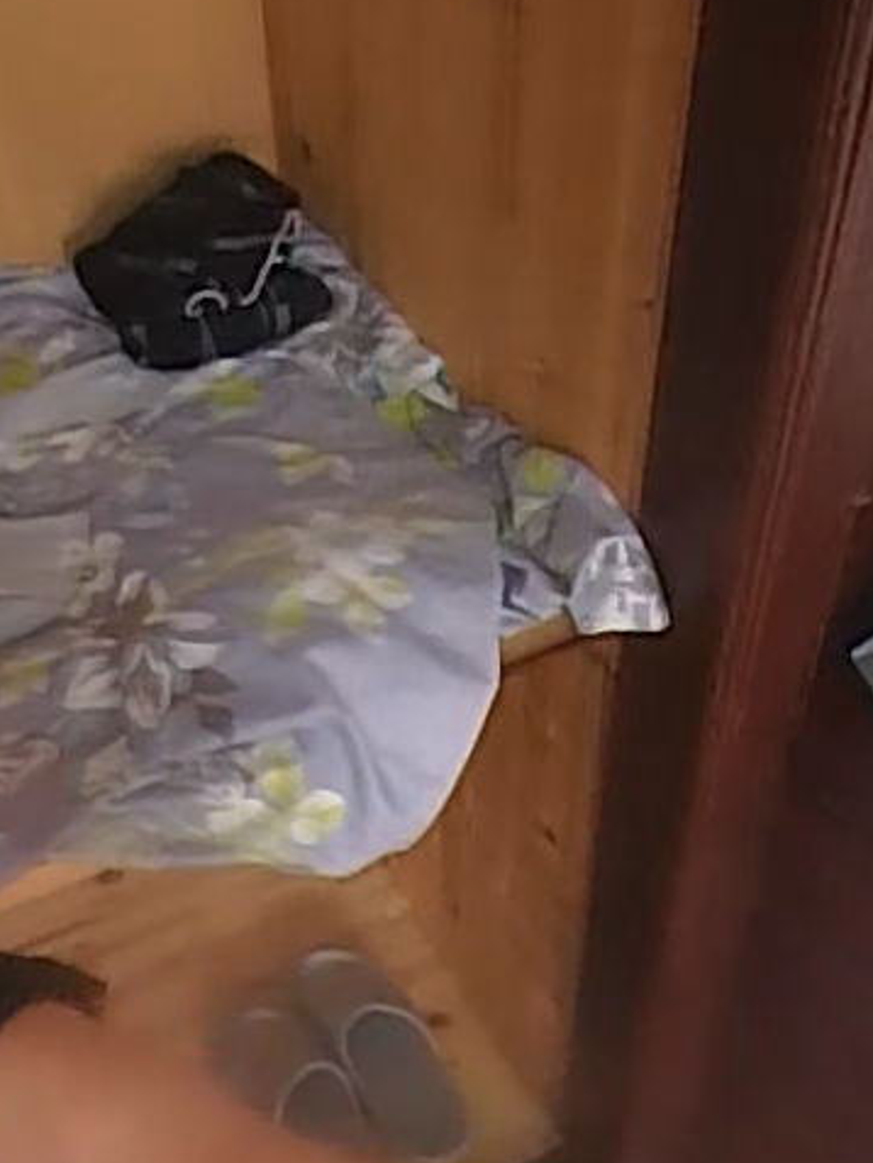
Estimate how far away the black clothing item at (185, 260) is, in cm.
112.0
